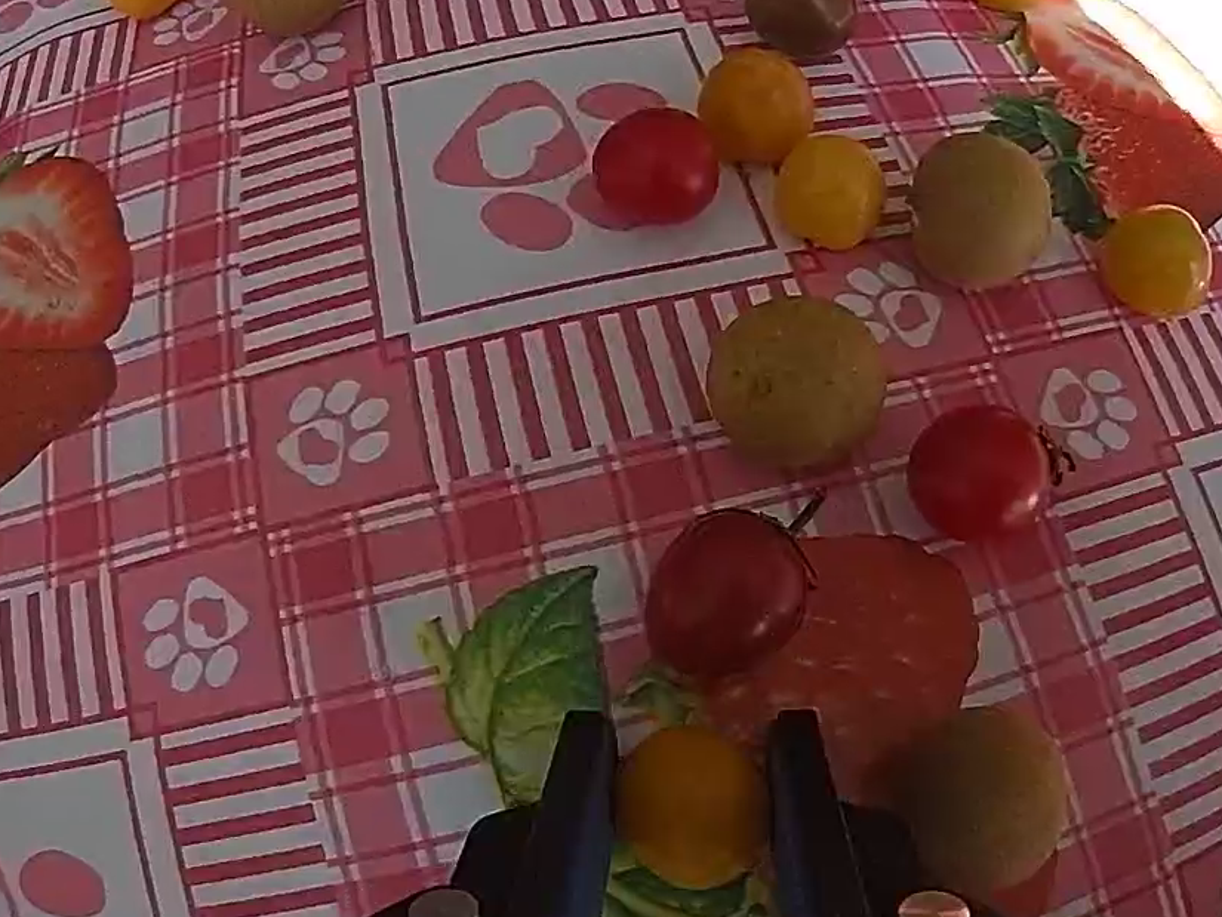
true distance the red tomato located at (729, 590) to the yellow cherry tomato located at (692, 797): 1.1 inches
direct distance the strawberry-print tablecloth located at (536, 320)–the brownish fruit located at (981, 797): 4.0 inches
